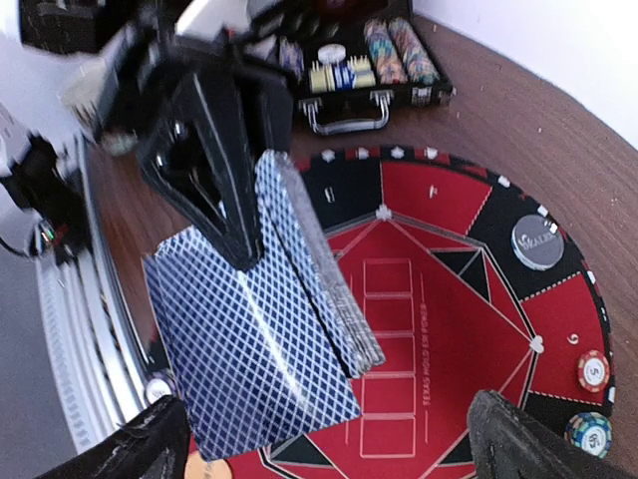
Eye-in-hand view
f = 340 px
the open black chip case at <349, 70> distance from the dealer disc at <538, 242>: 34.2 centimetres.
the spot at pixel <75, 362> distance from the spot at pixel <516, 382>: 47.3 centimetres.
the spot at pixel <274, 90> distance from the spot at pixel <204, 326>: 10.9 centimetres.
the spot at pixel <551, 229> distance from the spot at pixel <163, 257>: 36.1 centimetres.
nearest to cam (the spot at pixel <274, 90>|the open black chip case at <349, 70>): The spot at pixel <274, 90>.
